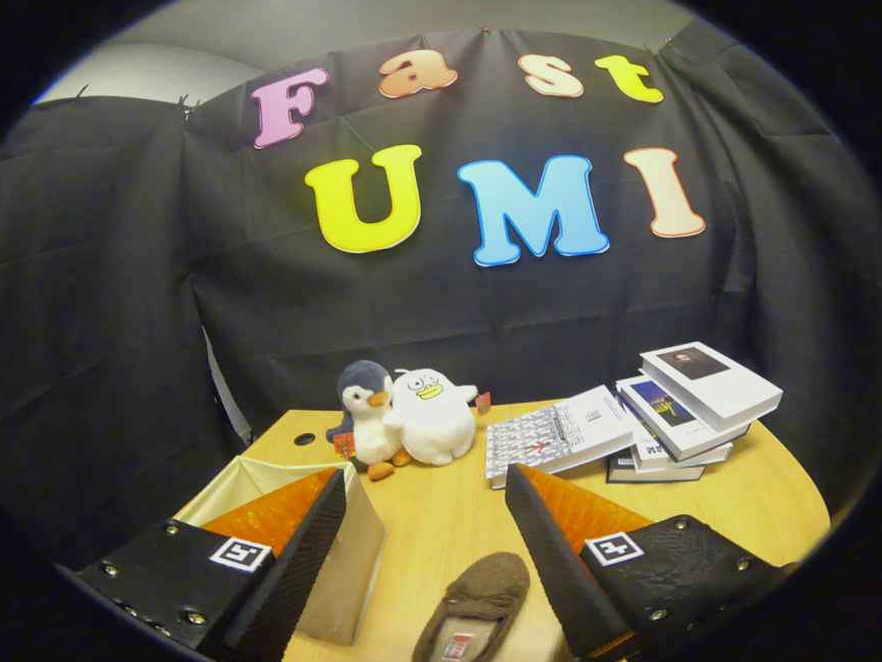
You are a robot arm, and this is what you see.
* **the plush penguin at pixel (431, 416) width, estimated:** 15.6 centimeters.
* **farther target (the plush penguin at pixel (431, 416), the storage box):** The plush penguin.
